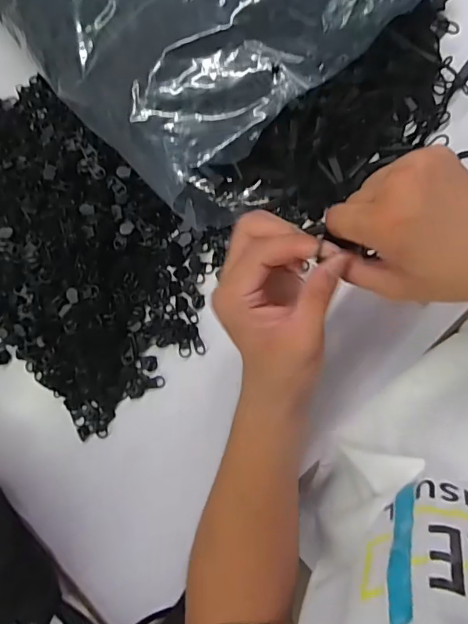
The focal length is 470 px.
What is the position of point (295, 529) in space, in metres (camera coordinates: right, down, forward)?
(0.046, 0.155, 0.381)

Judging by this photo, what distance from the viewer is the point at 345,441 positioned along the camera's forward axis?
379 mm

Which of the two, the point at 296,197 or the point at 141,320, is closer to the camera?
the point at 296,197

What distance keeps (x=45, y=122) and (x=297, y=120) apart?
0.23m

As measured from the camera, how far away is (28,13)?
0.34 metres

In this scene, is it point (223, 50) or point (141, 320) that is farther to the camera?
point (141, 320)

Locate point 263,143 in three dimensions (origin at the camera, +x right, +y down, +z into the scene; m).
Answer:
(0.024, -0.135, 0.352)

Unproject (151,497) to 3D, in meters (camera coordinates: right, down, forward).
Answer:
(-0.072, 0.156, 0.446)

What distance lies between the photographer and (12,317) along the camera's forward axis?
0.42 m

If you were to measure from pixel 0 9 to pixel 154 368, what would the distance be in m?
0.34

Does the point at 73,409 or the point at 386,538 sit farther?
the point at 73,409

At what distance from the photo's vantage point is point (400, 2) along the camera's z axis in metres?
0.28

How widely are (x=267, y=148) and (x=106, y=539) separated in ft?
1.20

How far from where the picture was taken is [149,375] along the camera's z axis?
0.43m

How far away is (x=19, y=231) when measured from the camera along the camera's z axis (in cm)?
39.5

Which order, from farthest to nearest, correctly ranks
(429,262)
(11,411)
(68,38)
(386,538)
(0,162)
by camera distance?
(11,411)
(0,162)
(68,38)
(386,538)
(429,262)

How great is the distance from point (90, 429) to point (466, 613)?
0.32 meters

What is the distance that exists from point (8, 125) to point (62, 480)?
32.4 cm

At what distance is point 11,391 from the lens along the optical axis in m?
0.46

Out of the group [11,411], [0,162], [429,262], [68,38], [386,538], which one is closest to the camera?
[429,262]

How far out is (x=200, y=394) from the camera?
1.397 ft

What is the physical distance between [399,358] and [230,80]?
9.99 inches

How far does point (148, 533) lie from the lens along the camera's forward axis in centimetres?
44.9
